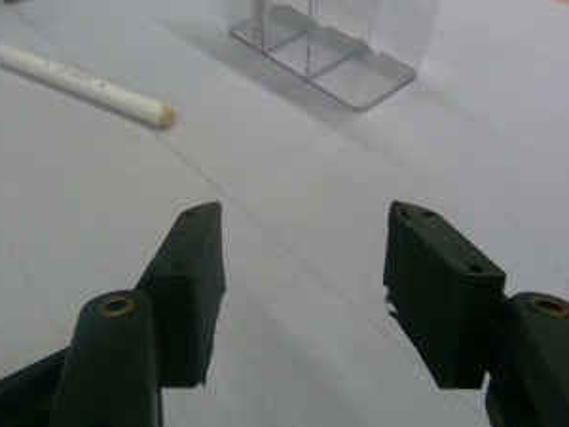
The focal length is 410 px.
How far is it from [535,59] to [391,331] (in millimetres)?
218

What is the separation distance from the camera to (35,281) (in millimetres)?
173

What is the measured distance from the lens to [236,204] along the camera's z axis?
0.652 feet

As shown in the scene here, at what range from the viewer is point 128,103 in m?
0.231

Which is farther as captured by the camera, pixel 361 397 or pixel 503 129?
pixel 503 129

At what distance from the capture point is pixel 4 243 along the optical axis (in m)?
0.185

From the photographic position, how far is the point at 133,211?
0.643 ft

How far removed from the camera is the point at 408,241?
0.294 ft

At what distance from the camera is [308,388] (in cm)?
14.8

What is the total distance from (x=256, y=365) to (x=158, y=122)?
0.143 metres

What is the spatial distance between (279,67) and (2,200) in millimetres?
177

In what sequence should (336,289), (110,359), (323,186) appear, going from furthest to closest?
1. (323,186)
2. (336,289)
3. (110,359)

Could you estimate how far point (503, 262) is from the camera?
0.180 m

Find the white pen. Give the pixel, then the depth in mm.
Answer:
(84,82), 240 mm

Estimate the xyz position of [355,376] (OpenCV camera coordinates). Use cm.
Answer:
(2.6, 5.9, 15.1)

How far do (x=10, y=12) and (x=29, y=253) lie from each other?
24.5 centimetres

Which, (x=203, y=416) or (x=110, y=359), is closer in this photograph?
(x=110, y=359)

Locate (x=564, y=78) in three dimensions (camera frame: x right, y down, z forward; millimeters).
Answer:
(172, -83, 259)
